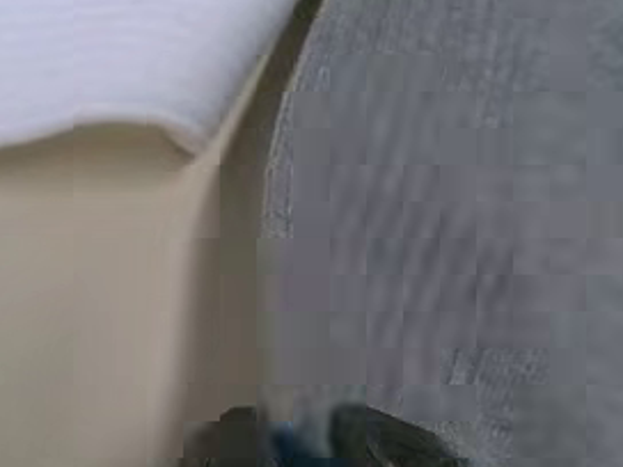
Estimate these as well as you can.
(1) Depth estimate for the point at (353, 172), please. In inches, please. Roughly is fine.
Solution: 5 in.
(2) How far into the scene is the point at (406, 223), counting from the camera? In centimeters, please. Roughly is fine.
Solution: 14 cm.
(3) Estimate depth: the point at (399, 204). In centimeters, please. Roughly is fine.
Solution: 14 cm.
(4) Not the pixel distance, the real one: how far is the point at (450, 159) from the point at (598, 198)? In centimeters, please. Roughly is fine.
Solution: 3 cm.
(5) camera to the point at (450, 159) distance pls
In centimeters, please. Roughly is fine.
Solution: 15 cm.
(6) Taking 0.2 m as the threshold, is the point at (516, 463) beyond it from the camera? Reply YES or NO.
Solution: NO.
